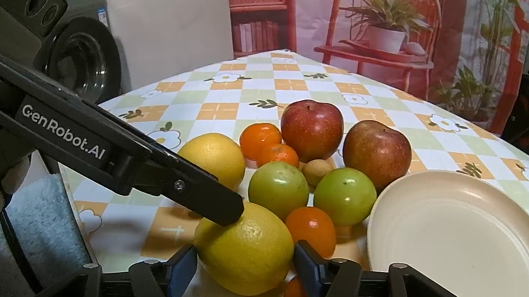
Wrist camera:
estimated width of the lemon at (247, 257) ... 4.8cm
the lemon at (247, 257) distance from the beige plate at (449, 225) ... 18.8cm
